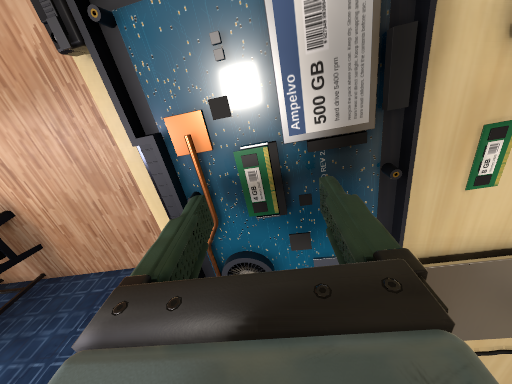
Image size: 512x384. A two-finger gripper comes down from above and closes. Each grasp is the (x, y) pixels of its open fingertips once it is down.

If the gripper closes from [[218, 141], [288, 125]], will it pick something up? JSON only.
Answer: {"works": false, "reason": "slips"}

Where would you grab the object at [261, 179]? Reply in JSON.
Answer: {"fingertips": [[231, 186], [294, 177]]}

